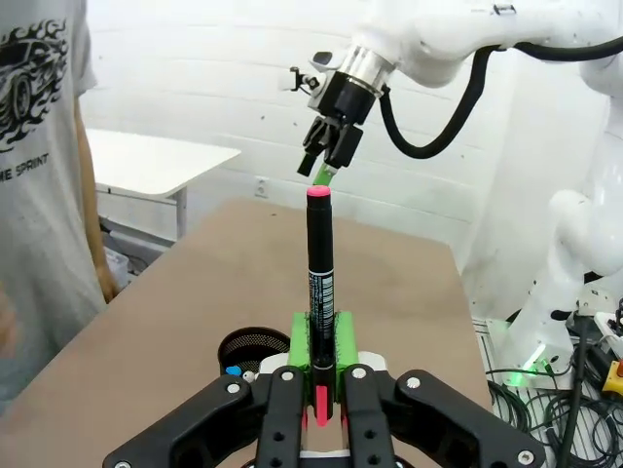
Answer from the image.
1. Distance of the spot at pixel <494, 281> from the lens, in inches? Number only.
69.2
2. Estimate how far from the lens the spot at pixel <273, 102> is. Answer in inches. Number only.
66.9
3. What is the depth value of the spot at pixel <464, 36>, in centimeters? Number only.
36.7
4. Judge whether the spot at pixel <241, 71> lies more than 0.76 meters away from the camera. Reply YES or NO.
YES
